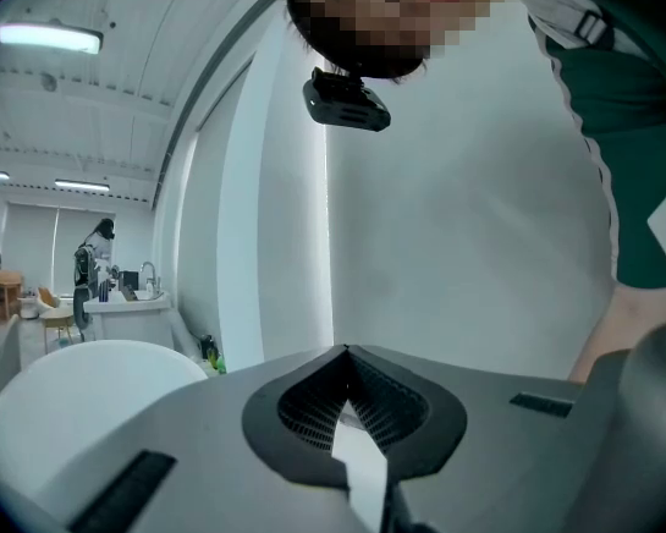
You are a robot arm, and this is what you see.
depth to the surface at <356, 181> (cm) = 37.4
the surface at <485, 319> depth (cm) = 23.6
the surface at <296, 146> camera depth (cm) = 36.5
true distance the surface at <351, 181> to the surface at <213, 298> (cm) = 87.4
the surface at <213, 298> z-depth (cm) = 85.0
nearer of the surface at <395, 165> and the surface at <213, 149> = surface at <395, 165>
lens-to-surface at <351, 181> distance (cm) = 38.2
